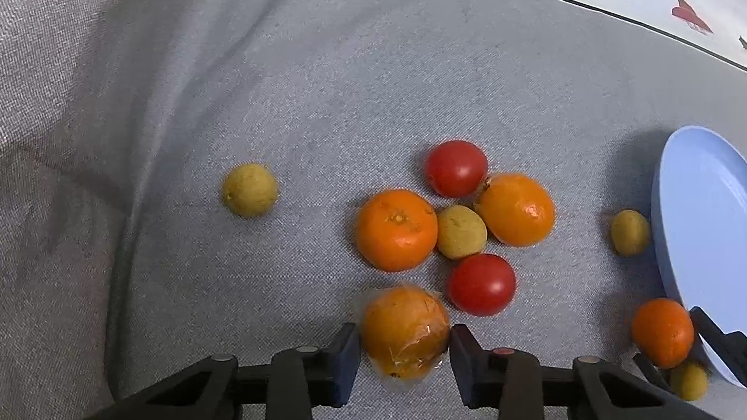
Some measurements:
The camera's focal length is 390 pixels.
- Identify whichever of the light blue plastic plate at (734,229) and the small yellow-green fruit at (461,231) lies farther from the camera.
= light blue plastic plate
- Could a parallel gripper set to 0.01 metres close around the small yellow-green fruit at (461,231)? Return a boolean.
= False
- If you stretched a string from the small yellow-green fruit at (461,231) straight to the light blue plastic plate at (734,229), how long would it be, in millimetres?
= 253
